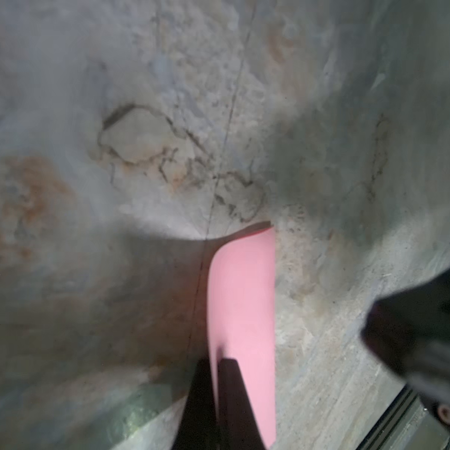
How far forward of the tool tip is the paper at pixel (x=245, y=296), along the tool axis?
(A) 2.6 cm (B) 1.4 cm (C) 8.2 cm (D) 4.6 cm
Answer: B
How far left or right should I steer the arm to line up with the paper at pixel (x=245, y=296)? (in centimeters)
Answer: 1.1 cm to the right
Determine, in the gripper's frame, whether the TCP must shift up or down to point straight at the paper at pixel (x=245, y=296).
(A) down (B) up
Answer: B
